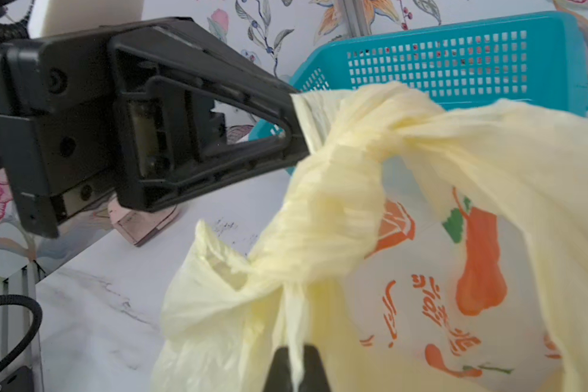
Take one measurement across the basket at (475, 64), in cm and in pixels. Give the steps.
Physical size ≈ 36.8 cm
Edges: (315, 51), (585, 64)
Size in pixels = √((585 - 315)² + (64 - 51)²) = 270 px
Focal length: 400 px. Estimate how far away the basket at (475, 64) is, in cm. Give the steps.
Depth = focal length × physical size / size in pixels = 400 × 36.8 / 270 = 54.5 cm
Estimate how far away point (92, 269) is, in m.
0.59
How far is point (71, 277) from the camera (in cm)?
59.1
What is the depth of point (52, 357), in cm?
48.2
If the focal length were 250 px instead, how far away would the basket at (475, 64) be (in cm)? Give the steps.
Depth = focal length × physical size / size in pixels = 250 × 36.8 / 270 = 34.1 cm
